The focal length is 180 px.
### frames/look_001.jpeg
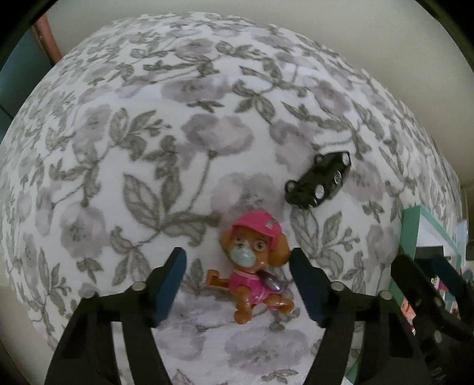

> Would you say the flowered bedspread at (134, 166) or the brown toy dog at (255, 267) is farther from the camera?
flowered bedspread
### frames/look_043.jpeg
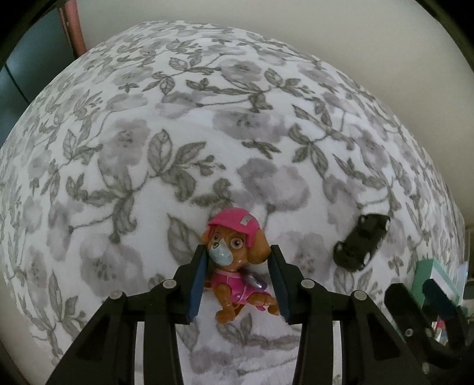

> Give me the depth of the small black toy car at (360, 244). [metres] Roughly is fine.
0.13
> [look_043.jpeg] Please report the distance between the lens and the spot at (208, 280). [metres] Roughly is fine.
0.11
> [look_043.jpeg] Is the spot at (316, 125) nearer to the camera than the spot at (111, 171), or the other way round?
spot at (111, 171)
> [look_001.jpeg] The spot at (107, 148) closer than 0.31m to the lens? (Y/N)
Y
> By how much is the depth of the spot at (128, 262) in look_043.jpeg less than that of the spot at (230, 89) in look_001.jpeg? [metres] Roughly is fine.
0.05
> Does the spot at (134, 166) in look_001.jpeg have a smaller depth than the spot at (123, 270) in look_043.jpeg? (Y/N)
N
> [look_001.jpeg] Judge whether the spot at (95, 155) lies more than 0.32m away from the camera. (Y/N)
N
